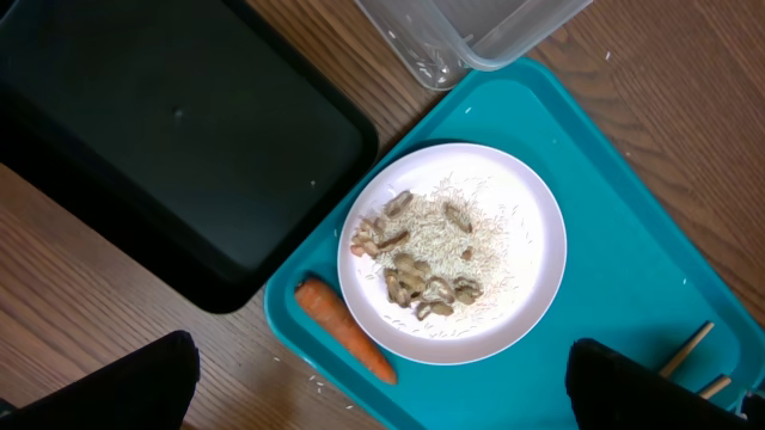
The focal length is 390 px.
closest to fingertips between the teal tray at (643,290) and the carrot at (319,302):
The carrot.
the white bowl at (487,172) left/right of gripper:
Right.
